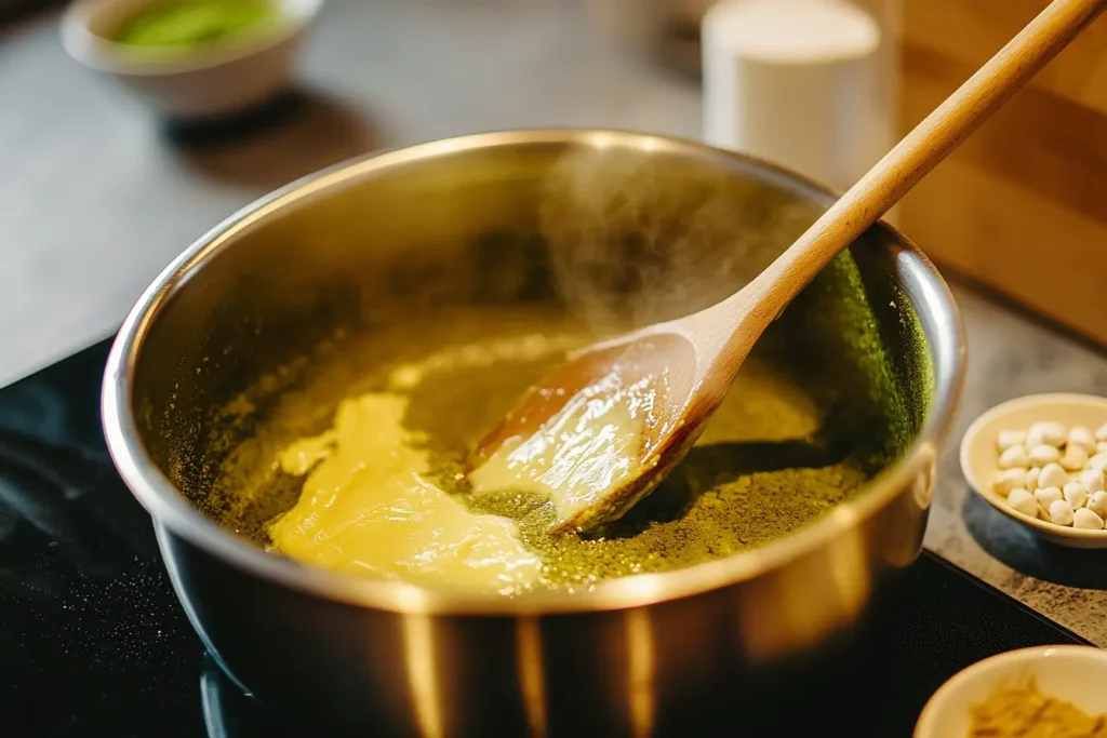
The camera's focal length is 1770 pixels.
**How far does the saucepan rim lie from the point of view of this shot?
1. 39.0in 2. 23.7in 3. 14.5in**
3.

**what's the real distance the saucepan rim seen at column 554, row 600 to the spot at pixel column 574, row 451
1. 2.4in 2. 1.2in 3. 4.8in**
3.

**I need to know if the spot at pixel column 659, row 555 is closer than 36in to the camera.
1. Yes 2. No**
1.

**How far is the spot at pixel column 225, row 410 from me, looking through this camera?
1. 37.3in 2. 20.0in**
2.

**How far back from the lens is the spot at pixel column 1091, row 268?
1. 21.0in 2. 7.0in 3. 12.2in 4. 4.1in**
1.

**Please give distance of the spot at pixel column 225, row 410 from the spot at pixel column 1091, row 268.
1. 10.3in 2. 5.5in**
1.

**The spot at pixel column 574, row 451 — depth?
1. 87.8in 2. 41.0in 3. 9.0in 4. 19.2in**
4.

